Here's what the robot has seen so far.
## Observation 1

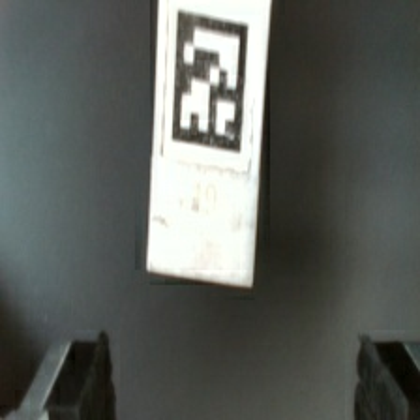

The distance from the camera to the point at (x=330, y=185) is 11.8cm.
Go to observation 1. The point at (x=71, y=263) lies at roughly 11.2cm from the camera.
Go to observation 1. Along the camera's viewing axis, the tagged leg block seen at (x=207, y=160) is 8.4cm out.
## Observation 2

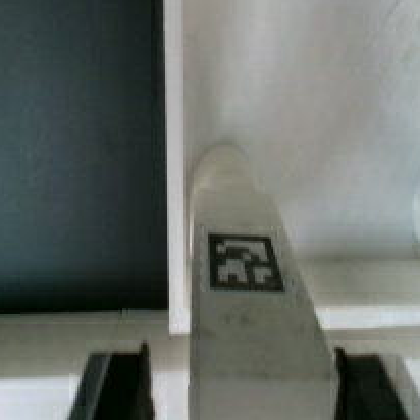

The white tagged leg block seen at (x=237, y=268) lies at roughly 9.0cm from the camera.
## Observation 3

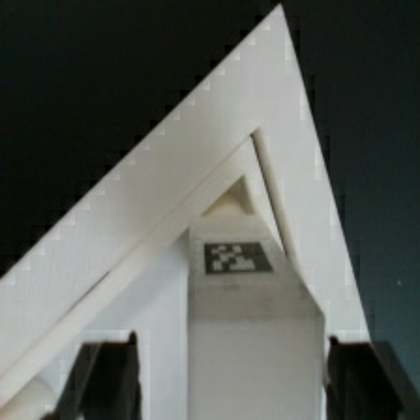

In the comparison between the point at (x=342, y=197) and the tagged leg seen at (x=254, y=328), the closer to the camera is the tagged leg seen at (x=254, y=328).
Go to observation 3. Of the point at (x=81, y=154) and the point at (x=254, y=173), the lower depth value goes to the point at (x=254, y=173).
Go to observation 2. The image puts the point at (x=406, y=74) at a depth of 15.0cm.
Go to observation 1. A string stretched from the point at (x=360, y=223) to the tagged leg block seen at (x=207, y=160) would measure 7.1cm.
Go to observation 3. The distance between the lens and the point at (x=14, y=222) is 15.0cm.
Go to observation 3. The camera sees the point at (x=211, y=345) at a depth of 6.6cm.
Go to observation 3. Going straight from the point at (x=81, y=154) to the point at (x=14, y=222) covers 3.9cm.
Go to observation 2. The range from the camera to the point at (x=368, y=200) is 16.2cm.
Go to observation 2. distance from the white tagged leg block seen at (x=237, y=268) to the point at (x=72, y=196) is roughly 10.4cm
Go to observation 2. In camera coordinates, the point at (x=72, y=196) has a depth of 16.0cm.
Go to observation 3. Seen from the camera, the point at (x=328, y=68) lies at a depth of 15.3cm.
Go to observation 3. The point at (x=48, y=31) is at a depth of 14.1cm.
